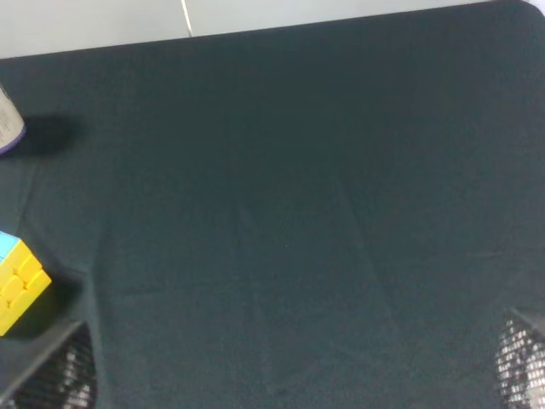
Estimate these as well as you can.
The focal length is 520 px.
Tell me the distance from the viewpoint to point (415, 354). Round it. Don't use digits.
Answer: thirty-seven centimetres
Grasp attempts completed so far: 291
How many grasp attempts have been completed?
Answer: 291 grasp attempts
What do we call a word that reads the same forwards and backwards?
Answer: It is called a palindrome.
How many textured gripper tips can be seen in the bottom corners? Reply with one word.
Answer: Two
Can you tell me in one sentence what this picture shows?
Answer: A mostly empty surface covered in dark cloth, with a yellow and blue puzzle cube and a pale rounded object partly in view at the left edge.
Now determine: the can located at (7, 128) or the cube located at (17, 290), which is farther from the camera?
Answer: the can
